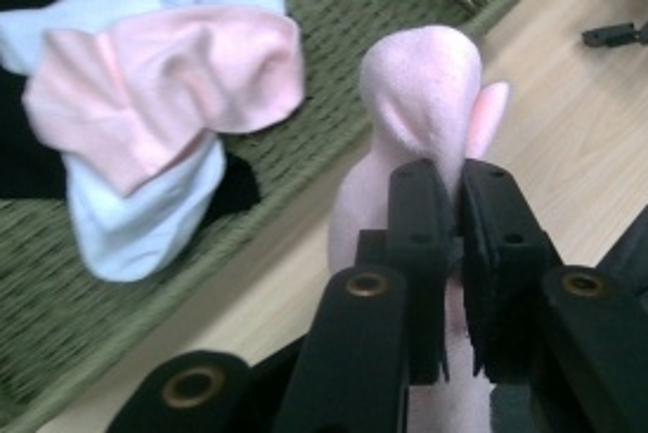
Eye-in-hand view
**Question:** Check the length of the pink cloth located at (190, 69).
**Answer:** Along its longest axis, the pink cloth located at (190, 69) measures 5.7in.

